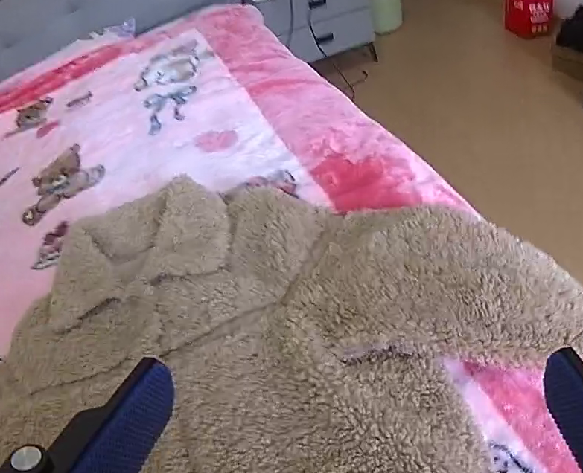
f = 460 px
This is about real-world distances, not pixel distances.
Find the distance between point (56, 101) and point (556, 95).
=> approx. 1.678 m
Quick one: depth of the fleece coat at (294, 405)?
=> approx. 0.381 m
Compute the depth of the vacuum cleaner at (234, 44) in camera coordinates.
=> I can't find the vacuum cleaner in this picture.
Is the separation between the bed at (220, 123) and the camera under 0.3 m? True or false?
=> false
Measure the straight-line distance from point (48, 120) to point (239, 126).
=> approx. 0.674 m
